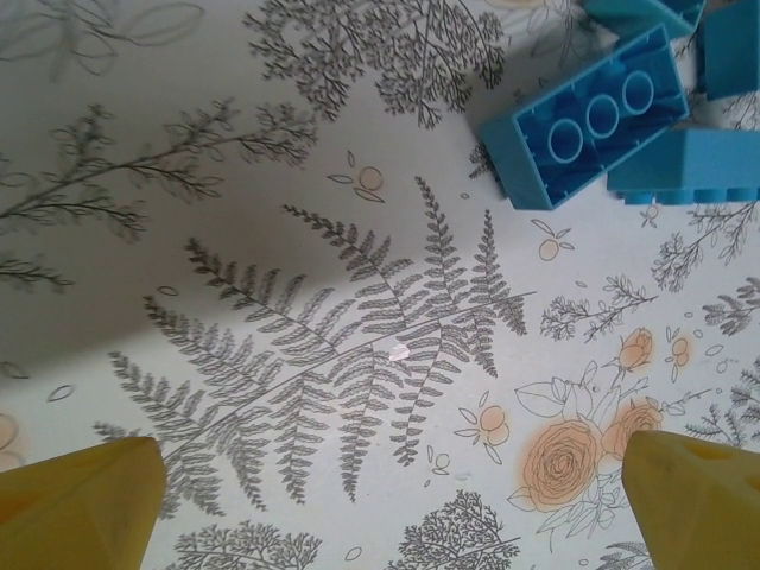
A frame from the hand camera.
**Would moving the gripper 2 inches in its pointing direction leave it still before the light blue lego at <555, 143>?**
Yes

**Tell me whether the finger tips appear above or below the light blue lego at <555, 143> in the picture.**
Below

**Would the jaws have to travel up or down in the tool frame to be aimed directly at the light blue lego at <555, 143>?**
Up

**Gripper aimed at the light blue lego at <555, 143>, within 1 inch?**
No

